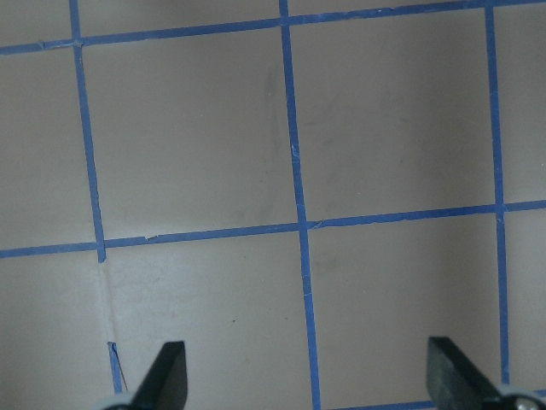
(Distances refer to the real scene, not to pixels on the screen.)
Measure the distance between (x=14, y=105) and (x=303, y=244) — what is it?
0.381 metres

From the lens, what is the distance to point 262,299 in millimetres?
489

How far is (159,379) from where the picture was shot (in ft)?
0.387

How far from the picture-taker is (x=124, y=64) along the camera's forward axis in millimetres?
464

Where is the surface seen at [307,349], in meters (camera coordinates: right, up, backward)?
(0.041, -0.180, -0.494)

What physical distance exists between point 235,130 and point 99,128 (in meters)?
0.161

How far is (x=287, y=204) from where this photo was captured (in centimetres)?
47.8

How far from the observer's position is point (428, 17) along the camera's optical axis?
45.9cm

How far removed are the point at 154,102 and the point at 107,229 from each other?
16.2 cm

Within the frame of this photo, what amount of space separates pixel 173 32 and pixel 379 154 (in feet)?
0.917

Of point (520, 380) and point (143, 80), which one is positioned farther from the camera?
point (520, 380)

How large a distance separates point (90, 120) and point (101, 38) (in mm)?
97

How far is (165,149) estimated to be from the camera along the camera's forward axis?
1.551ft

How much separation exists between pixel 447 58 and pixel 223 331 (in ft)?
1.389

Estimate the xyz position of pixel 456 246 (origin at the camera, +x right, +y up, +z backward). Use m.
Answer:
(0.221, -0.050, -0.482)

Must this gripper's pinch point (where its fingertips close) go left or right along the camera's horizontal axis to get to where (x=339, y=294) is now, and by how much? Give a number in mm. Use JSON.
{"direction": "right", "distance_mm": 68}

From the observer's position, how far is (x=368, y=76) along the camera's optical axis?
0.465 m

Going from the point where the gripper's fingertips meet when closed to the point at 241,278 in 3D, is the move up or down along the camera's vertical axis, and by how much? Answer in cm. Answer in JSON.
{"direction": "down", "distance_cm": 3.3}

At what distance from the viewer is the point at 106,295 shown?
1.603ft

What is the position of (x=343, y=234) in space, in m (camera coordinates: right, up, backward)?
(0.083, -0.036, -0.481)

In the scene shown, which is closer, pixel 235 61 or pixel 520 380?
pixel 235 61

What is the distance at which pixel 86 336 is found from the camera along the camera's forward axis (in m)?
0.493

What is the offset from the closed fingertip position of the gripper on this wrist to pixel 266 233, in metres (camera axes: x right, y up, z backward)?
(-0.022, 0.023, -0.321)

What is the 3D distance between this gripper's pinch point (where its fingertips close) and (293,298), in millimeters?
334
